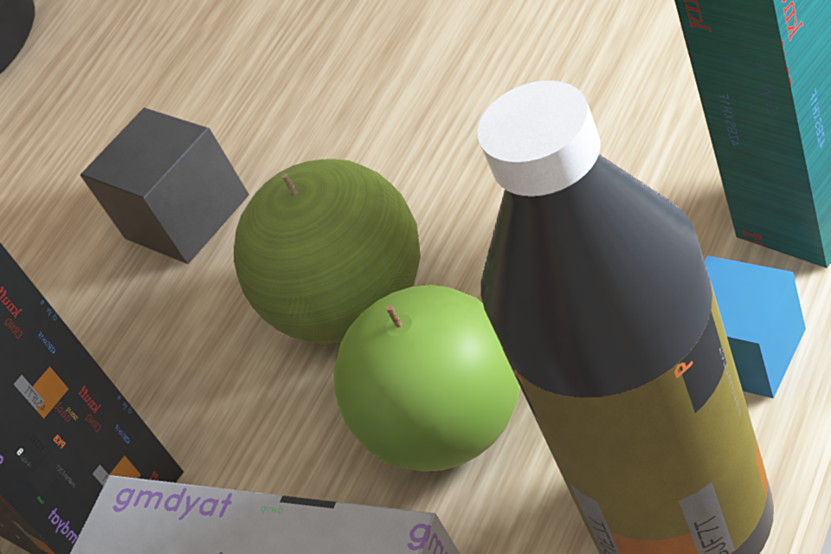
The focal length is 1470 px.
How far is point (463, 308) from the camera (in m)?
0.543
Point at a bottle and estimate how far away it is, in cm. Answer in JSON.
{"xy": [616, 338], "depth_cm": 40.3}
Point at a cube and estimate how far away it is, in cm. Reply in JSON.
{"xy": [757, 320], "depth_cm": 52.5}
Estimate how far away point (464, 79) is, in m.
0.722
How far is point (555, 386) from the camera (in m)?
0.423
